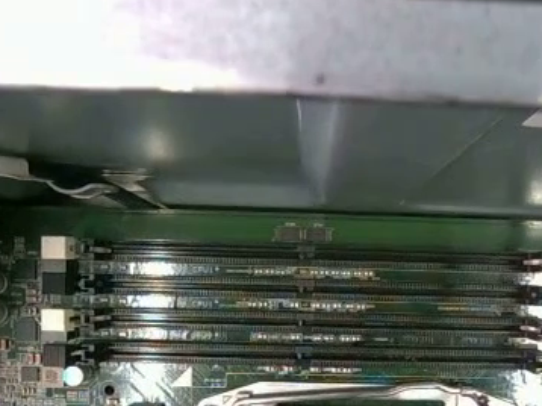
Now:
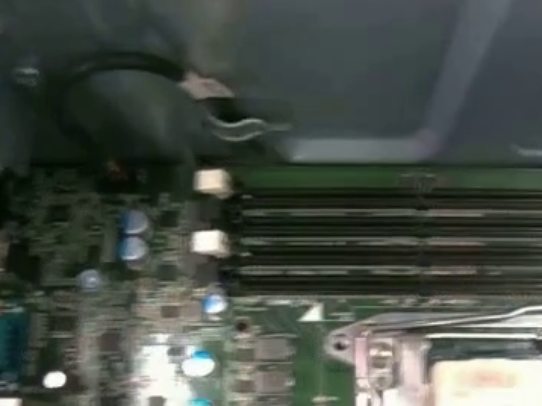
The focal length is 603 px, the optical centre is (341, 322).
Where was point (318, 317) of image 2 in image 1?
[189, 383]
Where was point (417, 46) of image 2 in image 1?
[255, 154]
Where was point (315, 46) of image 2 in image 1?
[132, 150]
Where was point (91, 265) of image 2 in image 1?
out of view
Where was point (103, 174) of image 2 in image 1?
out of view
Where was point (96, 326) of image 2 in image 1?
out of view
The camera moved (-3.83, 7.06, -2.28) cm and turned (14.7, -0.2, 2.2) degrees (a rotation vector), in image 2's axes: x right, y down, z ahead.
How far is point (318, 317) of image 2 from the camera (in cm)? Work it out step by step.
In image 1: (189, 383)
Lens distortion: small
Without the rotation = (189, 383) rotated by (-14.7, 0.2, -2.2) degrees = (187, 553)
Parallax in y = 553 - 317 = 236 px
Pixels from centre = 553 - 322 = 231 px
Depth = (focal length * move down - pixels from centre * move ahead) / parallax = (603 * 7.06 - 231 * (-2.28)) / 236 = (4257.18 - (-526.68)) / 236 = 4783.86 / 236 = 20.3 cm
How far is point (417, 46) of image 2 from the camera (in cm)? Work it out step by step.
In image 1: (255, 154)
Lens distortion: small
Without the rotation = (255, 154) rotated by (-14.7, 0.2, -2.2) degrees = (257, 316)
Parallax in y = 316 - 46 = 270 px
Pixels from centre = 316 - 322 = -6 px
Depth = (focal length * move down - pixels from centre * move ahead) / parallax = (603 * 7.06 - (-6) * (-2.28)) / 270 = (4257.18 - 13.68) / 270 = 4243.5 / 270 = 15.7 cm
